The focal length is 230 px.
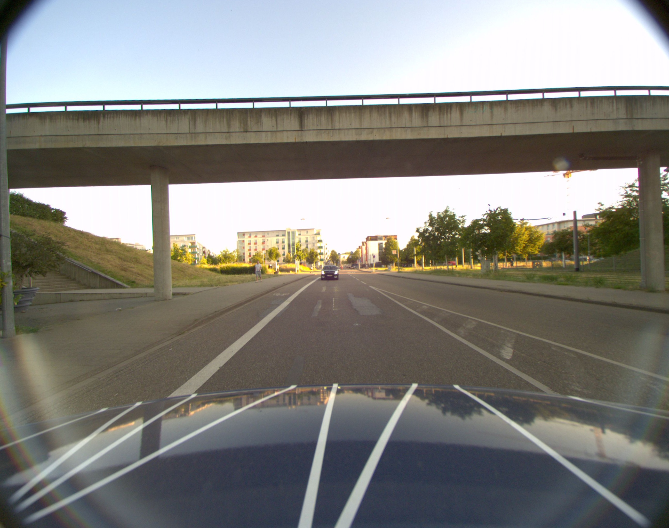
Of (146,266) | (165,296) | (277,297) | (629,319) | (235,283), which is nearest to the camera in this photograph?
(629,319)

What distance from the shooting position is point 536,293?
443 inches

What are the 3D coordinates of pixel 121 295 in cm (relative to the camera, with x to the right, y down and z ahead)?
(-1033, 137, 1134)

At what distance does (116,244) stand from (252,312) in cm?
2332

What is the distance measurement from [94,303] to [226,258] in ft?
202

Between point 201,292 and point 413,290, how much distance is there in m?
11.9

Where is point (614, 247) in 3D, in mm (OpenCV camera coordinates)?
(27988, -1904, 23548)

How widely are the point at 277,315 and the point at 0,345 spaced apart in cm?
566

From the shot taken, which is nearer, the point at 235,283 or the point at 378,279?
the point at 235,283

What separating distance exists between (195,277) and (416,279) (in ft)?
70.6

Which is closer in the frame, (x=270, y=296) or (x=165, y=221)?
(x=165, y=221)

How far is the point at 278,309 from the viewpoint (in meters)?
8.61

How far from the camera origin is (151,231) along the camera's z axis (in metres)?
9.47

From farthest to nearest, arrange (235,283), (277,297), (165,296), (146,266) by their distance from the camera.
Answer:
(146,266) > (235,283) > (277,297) > (165,296)

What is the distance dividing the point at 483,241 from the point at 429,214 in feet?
28.6

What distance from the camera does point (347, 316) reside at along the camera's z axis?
7.37 metres

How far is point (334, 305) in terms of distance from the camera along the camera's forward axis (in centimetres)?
939

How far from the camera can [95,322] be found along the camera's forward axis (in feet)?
22.2

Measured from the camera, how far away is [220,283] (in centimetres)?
1734

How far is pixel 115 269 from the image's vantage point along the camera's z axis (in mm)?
16513

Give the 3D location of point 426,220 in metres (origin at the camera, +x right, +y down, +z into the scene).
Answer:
(10.72, -5.46, 27.83)

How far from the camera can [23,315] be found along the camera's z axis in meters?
8.29

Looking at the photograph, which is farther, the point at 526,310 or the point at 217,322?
the point at 526,310
